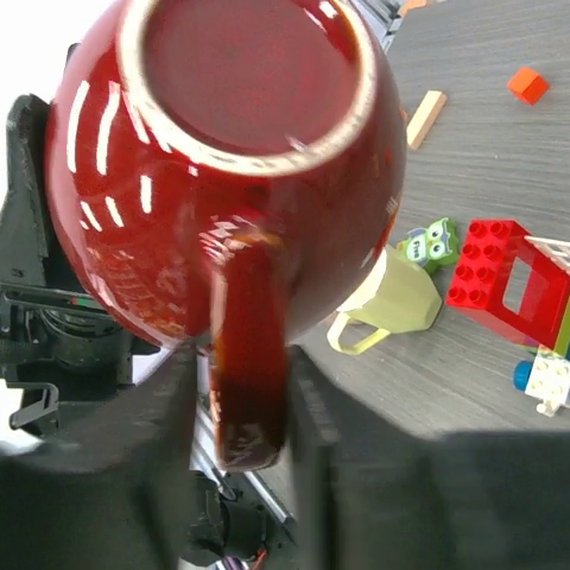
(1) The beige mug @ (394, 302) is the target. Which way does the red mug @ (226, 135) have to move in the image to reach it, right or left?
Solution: Right
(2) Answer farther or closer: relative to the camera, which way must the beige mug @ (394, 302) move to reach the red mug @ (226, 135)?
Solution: Closer
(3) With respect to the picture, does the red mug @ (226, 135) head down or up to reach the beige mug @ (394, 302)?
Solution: Down
